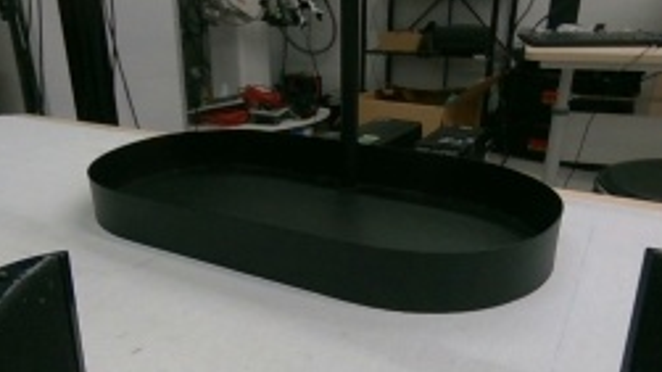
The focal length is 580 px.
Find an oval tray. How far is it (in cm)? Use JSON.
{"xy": [280, 204], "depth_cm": 38.6}
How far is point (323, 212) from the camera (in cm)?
37.1
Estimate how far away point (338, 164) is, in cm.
41.2
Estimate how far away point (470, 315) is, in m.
0.25
